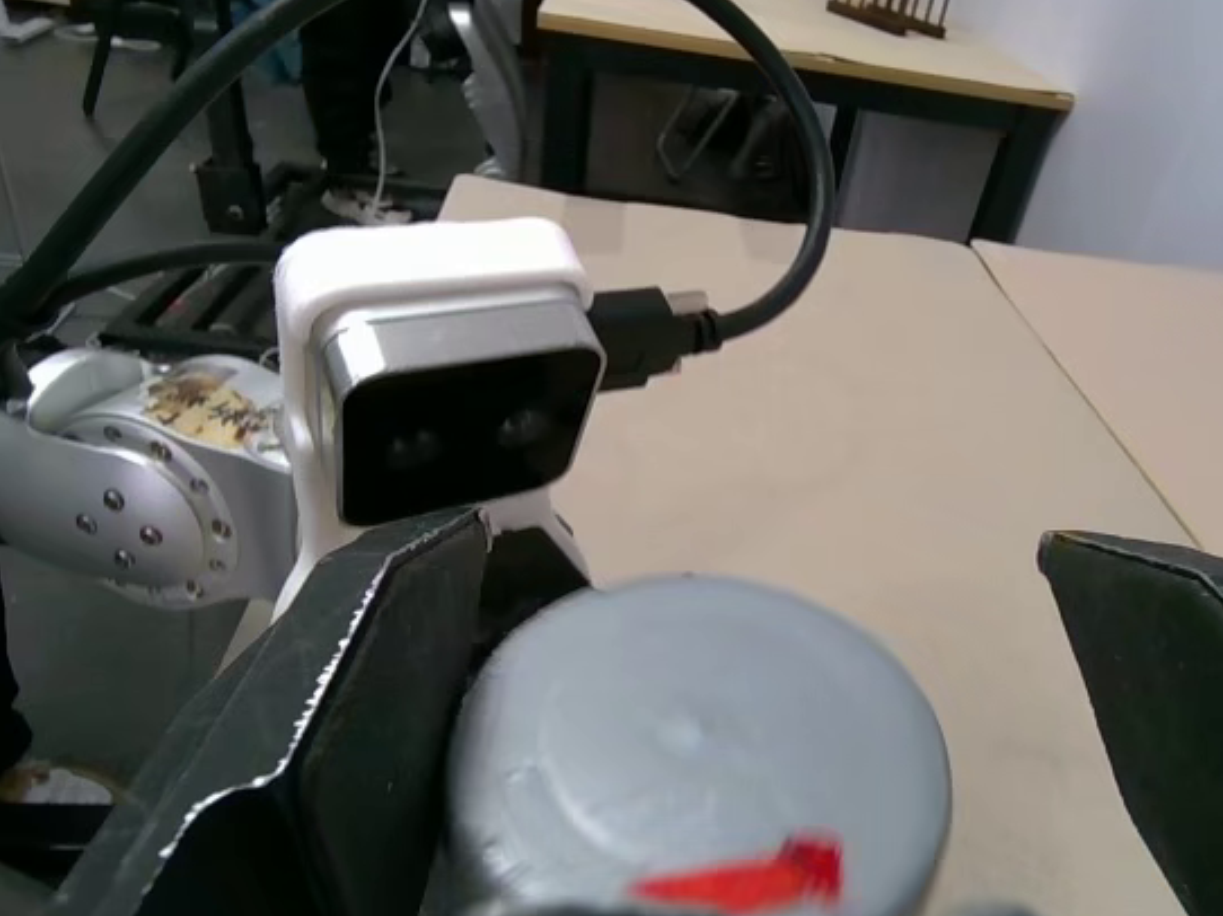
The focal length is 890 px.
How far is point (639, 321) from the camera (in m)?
0.164
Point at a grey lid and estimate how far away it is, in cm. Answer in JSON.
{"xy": [675, 723], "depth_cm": 8.1}
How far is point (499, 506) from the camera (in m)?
0.163
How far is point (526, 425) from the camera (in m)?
0.138
